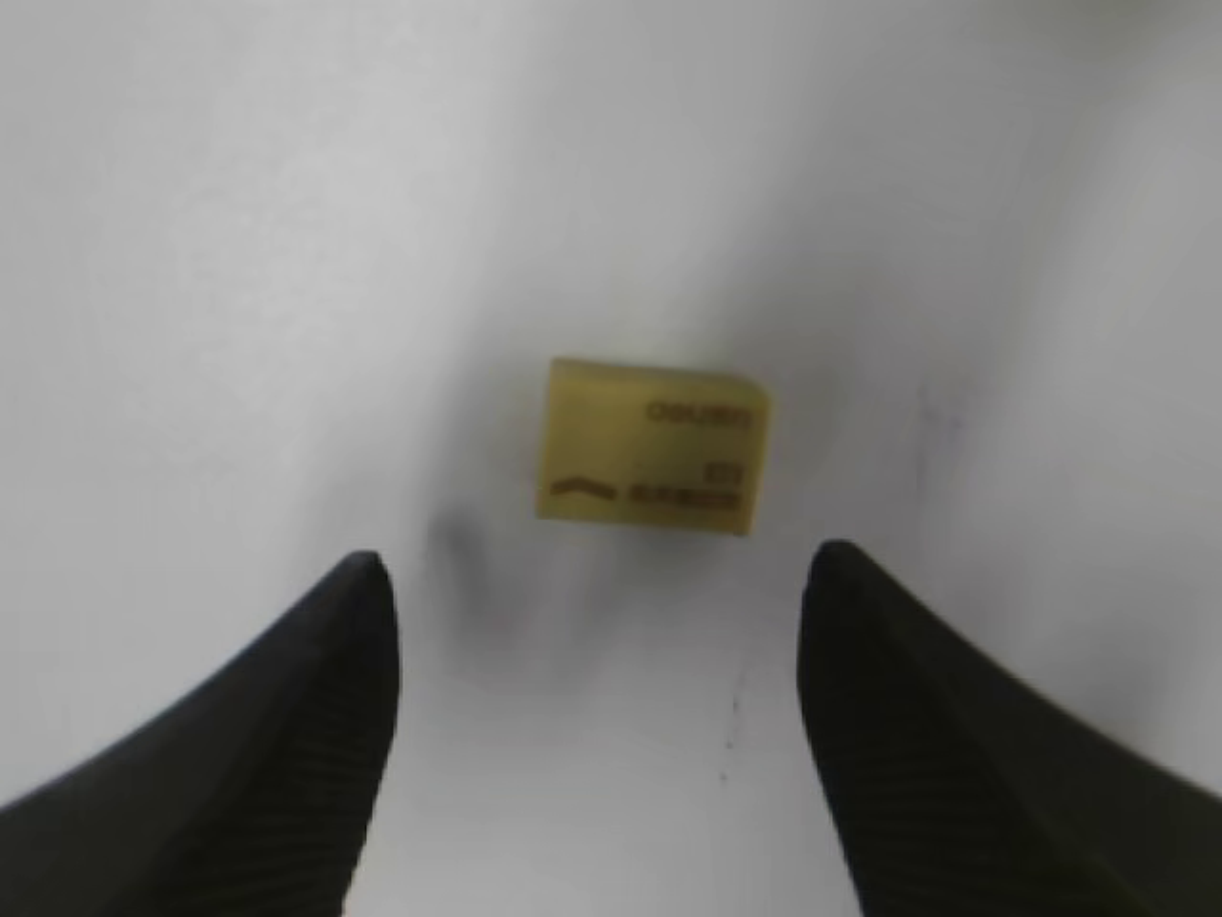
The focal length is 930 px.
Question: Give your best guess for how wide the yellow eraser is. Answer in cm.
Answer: 3.0 cm.

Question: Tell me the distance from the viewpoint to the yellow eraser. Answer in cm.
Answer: 12.9 cm.

